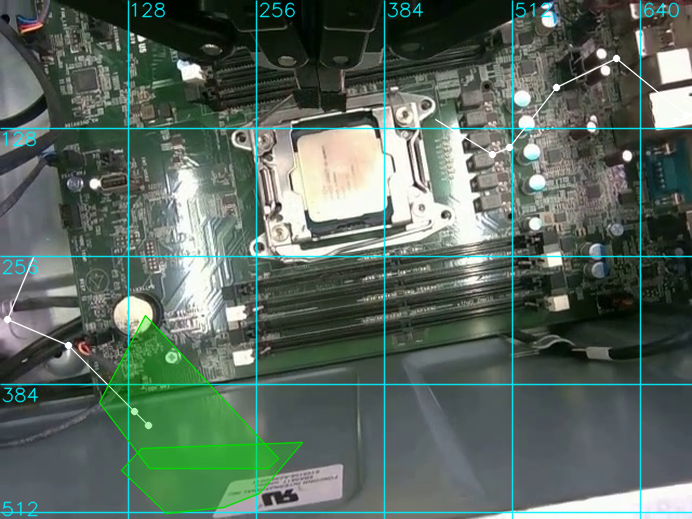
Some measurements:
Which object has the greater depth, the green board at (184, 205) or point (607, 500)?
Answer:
green board at (184, 205)
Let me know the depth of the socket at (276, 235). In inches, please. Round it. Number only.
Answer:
8
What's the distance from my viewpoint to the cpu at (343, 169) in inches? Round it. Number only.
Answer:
8
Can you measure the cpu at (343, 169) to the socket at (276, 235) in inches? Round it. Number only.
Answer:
2
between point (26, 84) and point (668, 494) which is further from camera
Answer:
point (26, 84)
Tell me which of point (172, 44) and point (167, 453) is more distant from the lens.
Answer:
point (167, 453)
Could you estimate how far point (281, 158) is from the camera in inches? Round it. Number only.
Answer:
8
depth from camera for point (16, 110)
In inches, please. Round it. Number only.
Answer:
9
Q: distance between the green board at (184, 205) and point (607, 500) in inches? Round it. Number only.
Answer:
8
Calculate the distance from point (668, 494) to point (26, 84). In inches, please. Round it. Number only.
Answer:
12
